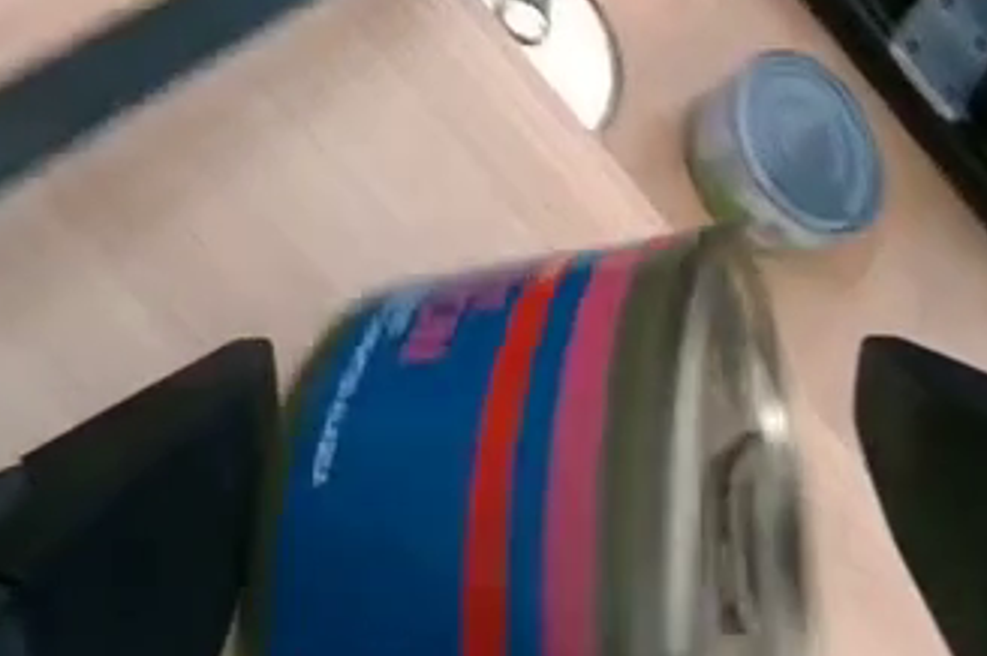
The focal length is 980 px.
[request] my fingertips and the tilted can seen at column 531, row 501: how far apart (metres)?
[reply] 0.026 metres
